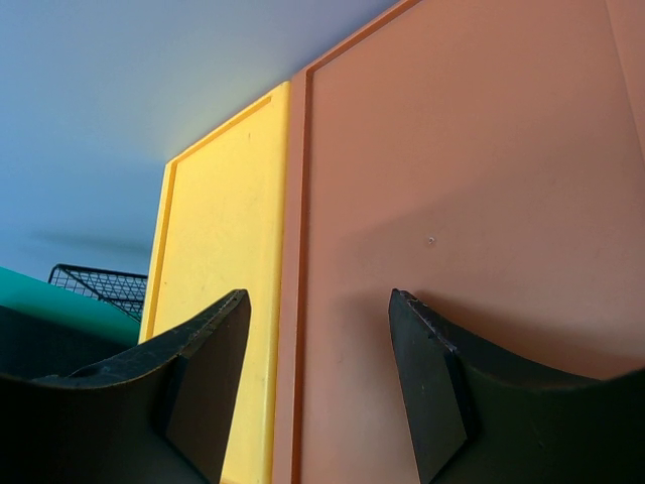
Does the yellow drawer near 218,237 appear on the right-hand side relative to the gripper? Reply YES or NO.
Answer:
NO
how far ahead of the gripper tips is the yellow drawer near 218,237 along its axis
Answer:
9.7 centimetres
